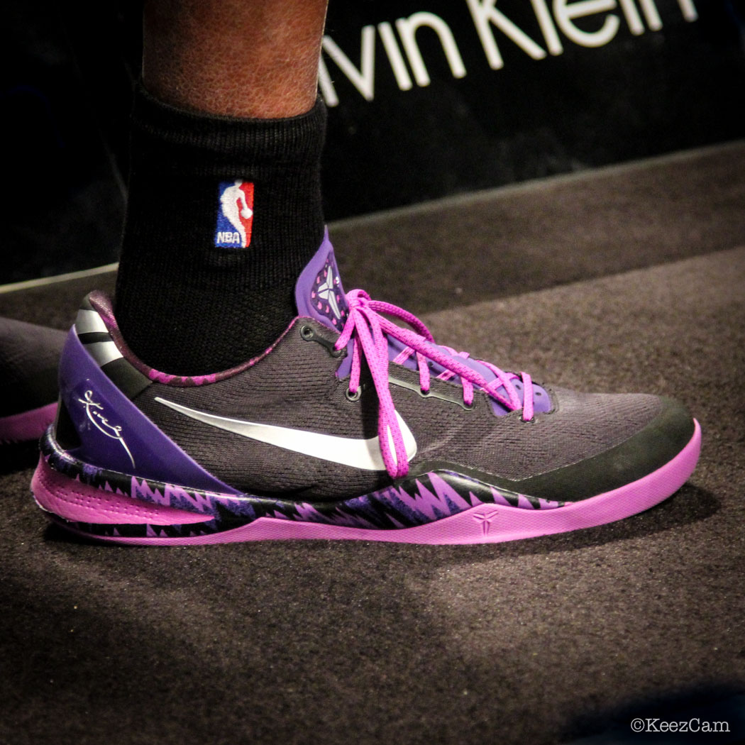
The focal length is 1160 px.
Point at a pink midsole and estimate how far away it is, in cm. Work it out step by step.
Pixel: (440, 529)
Edges: (42, 506), (686, 479)
Apparent size = √((686 - 42)² + (506 - 479)²) = 645 px
Actual size ≈ 31.4 cm
Distance = focal length · actual size / apparent size = 1160 · 31.4 / 645 = 56.5 cm
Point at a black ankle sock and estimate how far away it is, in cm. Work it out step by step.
Pixel: (200, 240)
Edges: (180, 374), (245, 119)
Apparent size = √((245 - 180)² + (374 - 119)²) = 263 px
Actual size ≈ 12.2 cm
Distance = focal length · actual size / apparent size = 1160 · 12.2 / 263 = 53.8 cm
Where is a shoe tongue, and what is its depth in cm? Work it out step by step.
Pixel: (322, 289)
Edges: (326, 231), (326, 325)
Apparent size = 325 - 231 = 94 px
Actual size ≈ 4.5 cm
Distance = focal length · actual size / apparent size = 1160 · 4.5 / 94 = 55.5 cm
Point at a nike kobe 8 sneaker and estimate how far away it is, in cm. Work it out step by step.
Pixel: (345, 438)
Edges: (50, 430), (698, 448)
Apparent size = √((698 - 50)² + (448 - 430)²) = 648 px
Actual size ≈ 31.4 cm
Distance = focal length · actual size / apparent size = 1160 · 31.4 / 648 = 56.2 cm
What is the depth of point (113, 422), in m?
0.557
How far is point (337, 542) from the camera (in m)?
0.572
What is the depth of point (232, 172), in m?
0.515
